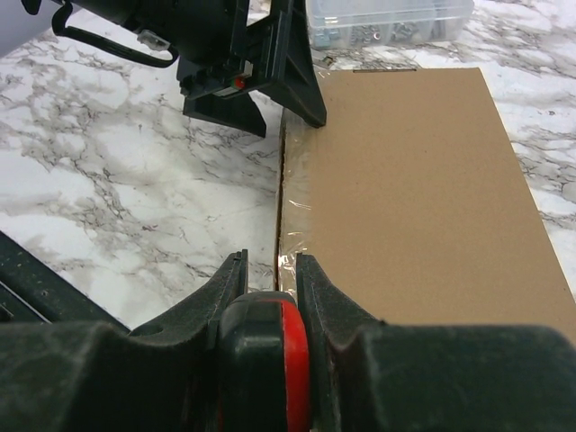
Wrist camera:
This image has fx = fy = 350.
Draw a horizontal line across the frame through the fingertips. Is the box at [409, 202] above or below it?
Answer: Above.
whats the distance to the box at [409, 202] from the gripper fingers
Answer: Approximately 141 mm.
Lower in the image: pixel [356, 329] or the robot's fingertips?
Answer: Pixel [356, 329].
